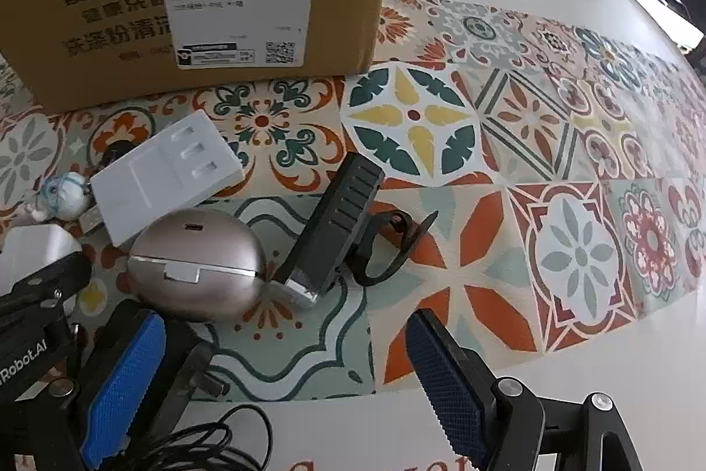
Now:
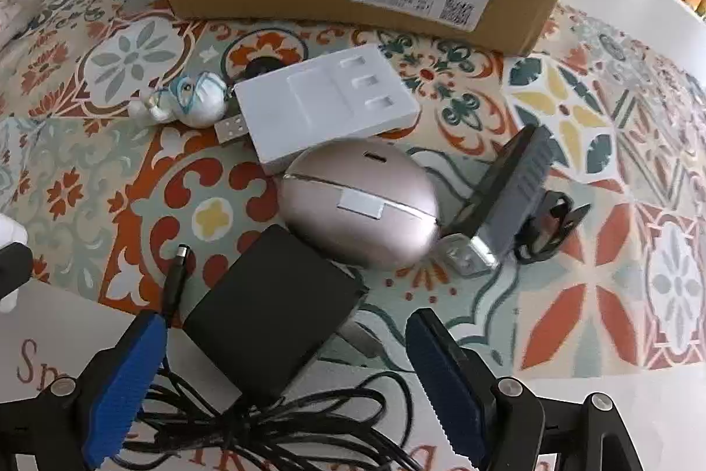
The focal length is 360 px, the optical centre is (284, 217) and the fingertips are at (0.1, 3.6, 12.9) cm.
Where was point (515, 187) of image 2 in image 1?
[329, 224]
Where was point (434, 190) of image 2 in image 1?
[253, 242]
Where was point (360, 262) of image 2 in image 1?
[199, 317]
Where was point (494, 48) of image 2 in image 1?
[331, 73]
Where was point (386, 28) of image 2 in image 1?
[223, 83]
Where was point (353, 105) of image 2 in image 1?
[182, 177]
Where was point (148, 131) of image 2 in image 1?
[40, 227]
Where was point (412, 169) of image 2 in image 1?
[229, 229]
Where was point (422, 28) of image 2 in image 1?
[254, 75]
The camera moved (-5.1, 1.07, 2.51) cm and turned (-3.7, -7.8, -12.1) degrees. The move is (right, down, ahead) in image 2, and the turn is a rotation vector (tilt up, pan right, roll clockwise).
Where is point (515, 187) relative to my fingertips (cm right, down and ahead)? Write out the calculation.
Match in image 1: (329, 224)
Lens distortion: too large to triangulate
Estimated depth ≈ 11.8 cm
Right of the camera ≈ 8.9 cm
Down from the camera ≈ -1.1 cm
Offset = (right, down, depth) - fingertips = (8.9, -1.1, 11.8) - (0.1, 3.6, 12.9) = (8.8, -4.7, -1.1) cm
Would closing now pinch that exact spot? no
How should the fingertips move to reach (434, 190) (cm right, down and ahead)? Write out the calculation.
Match in image 1: (253, 242)
Lens distortion: too large to triangulate
Estimated depth ≈ 12.7 cm
Right of the camera ≈ 5.6 cm
Down from the camera ≈ -1.0 cm
Offset = (right, down, depth) - fingertips = (5.6, -1.0, 12.7) - (0.1, 3.6, 12.9) = (5.5, -4.6, -0.2) cm
Would closing now pinch that exact spot? no
